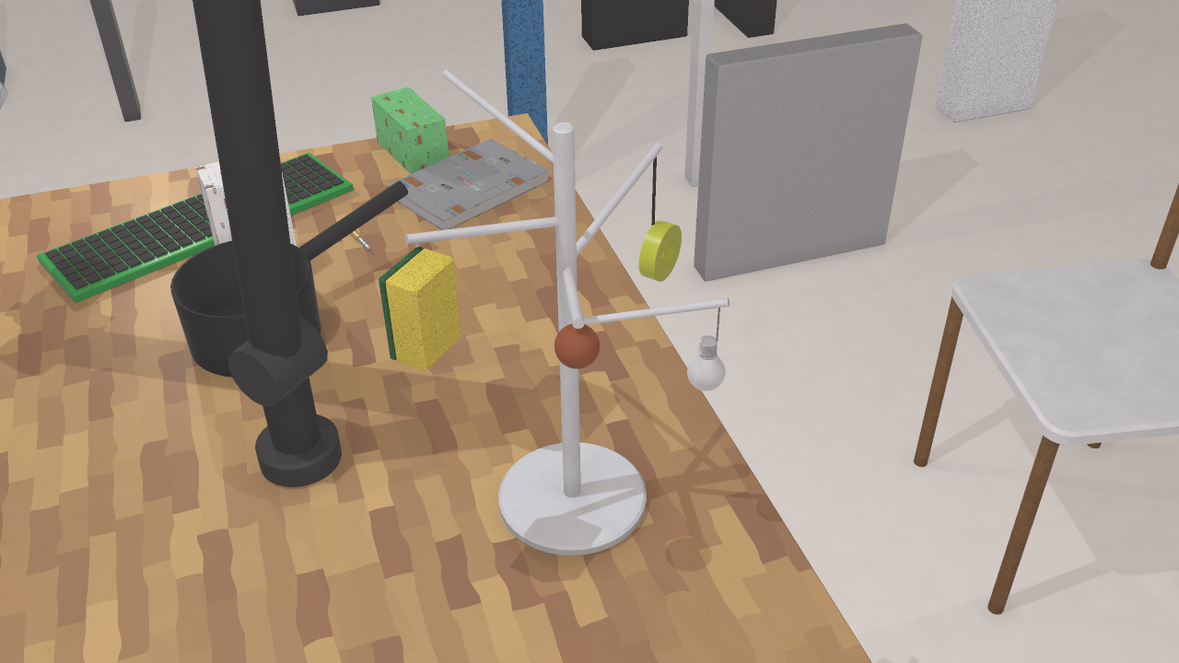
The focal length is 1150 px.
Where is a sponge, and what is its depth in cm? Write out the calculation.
Pixel: (420, 308)
Endpoints: (414, 250), (426, 369)
Span in the image = √((426 − 414)² + (369 − 250)²) = 120 px
Actual span ≈ 10.1 cm
Distance from the camera = focal length × actual span / span in the image = 1150 × 10.1 / 120 = 96.8 cm
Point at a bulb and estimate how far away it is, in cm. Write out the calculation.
Pixel: (706, 366)
Endpoints: (698, 388), (717, 348)
Span in the image = √((717 − 698)² + (388 − 348)²) = 44 px
Actual span ≈ 4.3 cm
Distance from the camera = focal length × actual span / span in the image = 1150 × 4.3 / 44 = 112.4 cm
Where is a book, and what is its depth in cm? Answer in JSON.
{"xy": [470, 183], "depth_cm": 174.0}
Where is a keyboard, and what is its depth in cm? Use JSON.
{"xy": [170, 234], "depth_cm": 164.2}
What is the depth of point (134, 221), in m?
1.669
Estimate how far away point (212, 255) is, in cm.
147.9
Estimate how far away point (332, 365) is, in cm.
143.6
